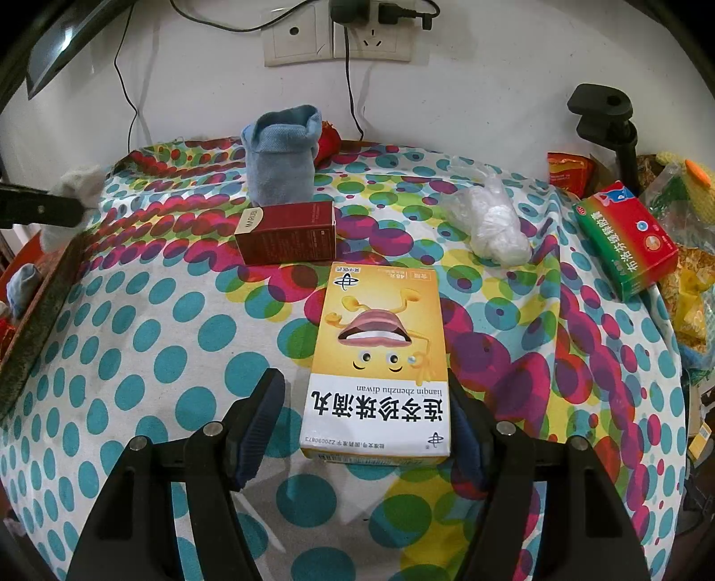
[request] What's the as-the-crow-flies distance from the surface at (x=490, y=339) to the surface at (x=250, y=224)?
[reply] 6.1 inches
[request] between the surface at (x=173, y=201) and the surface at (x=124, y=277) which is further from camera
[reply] The surface at (x=173, y=201)
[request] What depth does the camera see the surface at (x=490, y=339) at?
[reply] 5.4 inches
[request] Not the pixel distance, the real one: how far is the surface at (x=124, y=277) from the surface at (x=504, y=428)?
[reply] 10.6 inches
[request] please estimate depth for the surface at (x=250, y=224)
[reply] 6.1 inches
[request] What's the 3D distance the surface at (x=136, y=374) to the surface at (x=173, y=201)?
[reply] 7.9 inches
